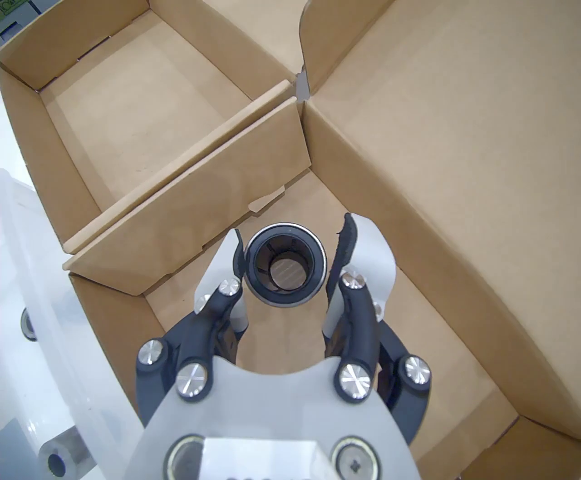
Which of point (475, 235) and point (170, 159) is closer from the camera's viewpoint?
point (475, 235)

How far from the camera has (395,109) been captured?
0.130 metres

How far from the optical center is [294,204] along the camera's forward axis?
21.0 centimetres

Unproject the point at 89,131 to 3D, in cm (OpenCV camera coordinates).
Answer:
(-22.9, -11.9, 25.0)

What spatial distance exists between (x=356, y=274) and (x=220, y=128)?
13.8 cm

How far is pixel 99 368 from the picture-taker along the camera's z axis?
0.637 feet

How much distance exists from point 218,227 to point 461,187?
0.590 feet

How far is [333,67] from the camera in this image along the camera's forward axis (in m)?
0.142

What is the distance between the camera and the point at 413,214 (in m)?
0.135

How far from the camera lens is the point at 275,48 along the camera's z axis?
0.553 ft

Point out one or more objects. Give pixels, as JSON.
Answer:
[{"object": "black sleeve", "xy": [284, 266]}, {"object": "clear tray", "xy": [27, 254]}, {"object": "metal cylinder", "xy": [59, 454]}]

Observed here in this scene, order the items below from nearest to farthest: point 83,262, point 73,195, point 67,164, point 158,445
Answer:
1. point 158,445
2. point 83,262
3. point 73,195
4. point 67,164

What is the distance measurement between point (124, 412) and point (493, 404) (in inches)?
12.64

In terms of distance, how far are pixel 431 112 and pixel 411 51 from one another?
0.039 meters

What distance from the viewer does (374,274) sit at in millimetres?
90

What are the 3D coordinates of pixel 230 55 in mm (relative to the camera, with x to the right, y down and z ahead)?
(-51, -176, 213)

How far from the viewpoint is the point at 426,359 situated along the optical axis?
171 mm

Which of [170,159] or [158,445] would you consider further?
[170,159]
